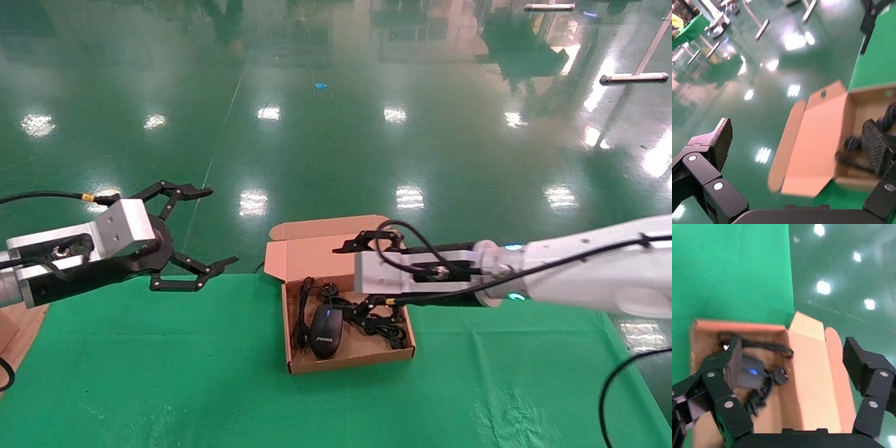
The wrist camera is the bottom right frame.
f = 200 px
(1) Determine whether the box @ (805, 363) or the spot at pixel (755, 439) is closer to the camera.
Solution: The spot at pixel (755, 439)
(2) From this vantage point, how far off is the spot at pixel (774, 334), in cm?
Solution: 43.1cm
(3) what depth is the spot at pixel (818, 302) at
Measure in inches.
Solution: 57.5in
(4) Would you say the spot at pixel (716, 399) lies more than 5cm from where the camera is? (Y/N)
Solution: Y
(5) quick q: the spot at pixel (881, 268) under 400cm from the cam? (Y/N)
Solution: Y
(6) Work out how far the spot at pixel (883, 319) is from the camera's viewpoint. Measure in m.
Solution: 1.824m
